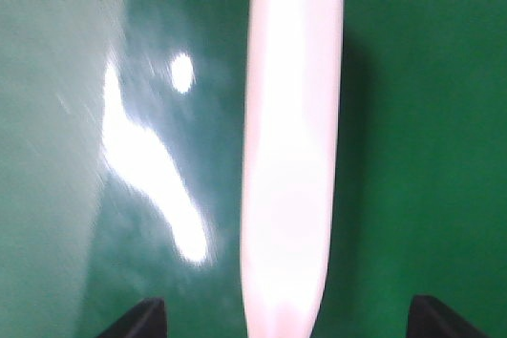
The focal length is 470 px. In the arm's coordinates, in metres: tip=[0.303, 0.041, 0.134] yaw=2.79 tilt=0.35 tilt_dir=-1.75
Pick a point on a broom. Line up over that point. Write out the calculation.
Broom: at (286, 220)
Spot straight below the gripper: (294, 282)
Error right in the picture ≈ -0.004 m
Error up in the picture ≈ 0.025 m
Picture right, in the arm's axes = (cos(yaw), sin(yaw)) = (cos(2.79), sin(2.79)) = (-0.939, 0.344)
Picture up, in the arm's axes = (-sin(yaw), cos(yaw)) = (-0.344, -0.939)
Move = error right × picture right + error up × picture up = -0.004 × (-0.939, 0.344) + 0.025 × (-0.344, -0.939) = (-0.005, -0.025) m
Goal = tip + move = (0.303, 0.041) + (-0.005, -0.025) = (0.298, 0.016) m
Distance to move = √((-0.005)² + (-0.025)²) = 0.025 m
Lined up before the move (within 0.02 m)? 0.025 ≥ 0.02, so no
